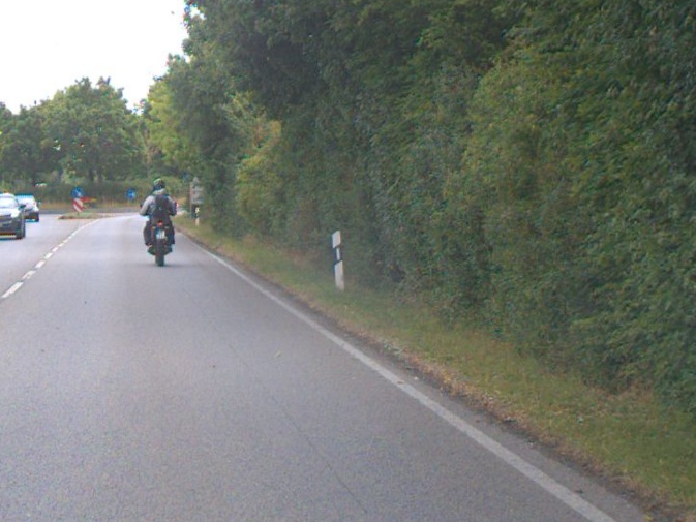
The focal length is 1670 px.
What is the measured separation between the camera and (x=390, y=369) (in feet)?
48.8

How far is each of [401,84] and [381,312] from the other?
2.88 metres

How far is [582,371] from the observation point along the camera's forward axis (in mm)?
13970

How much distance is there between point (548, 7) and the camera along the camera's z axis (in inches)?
567

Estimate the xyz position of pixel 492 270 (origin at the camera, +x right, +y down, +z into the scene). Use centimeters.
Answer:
(150, 9, 1792)

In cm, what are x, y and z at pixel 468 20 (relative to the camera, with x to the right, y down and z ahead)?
(134, -258, 1894)

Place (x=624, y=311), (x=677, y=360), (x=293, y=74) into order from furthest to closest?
(x=293, y=74) > (x=624, y=311) > (x=677, y=360)

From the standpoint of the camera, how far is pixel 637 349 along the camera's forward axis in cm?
1296

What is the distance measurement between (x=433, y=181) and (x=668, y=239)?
8.18 meters

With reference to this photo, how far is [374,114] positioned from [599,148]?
9.35 m

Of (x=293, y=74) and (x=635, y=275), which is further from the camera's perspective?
(x=293, y=74)

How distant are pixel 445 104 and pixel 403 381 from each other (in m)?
6.06

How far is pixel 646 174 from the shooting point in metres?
11.5

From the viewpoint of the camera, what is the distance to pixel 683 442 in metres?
10.2

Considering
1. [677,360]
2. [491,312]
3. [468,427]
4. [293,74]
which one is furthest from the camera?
[293,74]

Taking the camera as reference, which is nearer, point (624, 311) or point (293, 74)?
point (624, 311)

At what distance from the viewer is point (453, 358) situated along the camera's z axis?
15477mm

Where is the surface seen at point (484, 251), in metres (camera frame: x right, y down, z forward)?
(1.43, -0.10, 18.11)

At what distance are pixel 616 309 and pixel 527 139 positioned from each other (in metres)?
2.27

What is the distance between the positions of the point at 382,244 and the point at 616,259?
510 inches

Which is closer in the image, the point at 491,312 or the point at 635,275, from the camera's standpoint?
the point at 635,275

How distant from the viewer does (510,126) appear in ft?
48.8

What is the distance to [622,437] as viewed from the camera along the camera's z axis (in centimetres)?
1043
